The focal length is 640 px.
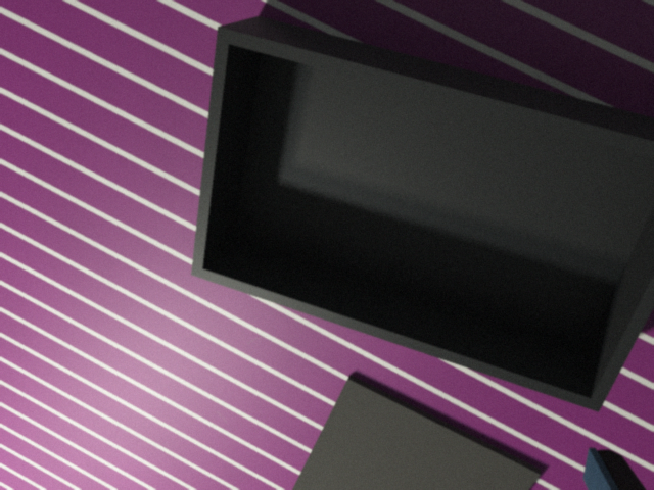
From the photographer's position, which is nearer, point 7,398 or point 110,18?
point 110,18

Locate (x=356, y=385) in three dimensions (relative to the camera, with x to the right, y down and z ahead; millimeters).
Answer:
(11, 55, 250)

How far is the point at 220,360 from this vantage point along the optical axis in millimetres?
270

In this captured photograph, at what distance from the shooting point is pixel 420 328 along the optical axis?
20.9cm

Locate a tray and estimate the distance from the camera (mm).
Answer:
[429, 206], 212 mm

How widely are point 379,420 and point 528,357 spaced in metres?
0.07

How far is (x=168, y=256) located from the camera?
0.836 ft

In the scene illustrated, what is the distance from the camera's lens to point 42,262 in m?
0.28

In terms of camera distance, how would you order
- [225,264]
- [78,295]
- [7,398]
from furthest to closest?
[7,398], [78,295], [225,264]

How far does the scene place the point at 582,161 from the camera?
0.19 m

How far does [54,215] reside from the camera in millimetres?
263

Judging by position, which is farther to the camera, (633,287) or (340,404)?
(340,404)

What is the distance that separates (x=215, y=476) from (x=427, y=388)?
0.12m

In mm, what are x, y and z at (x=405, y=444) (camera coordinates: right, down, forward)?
(31, 79, 256)

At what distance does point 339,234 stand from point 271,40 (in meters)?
0.07

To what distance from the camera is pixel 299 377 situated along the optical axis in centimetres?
26.1

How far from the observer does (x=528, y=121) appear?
16.6 cm

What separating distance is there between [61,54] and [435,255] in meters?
0.15
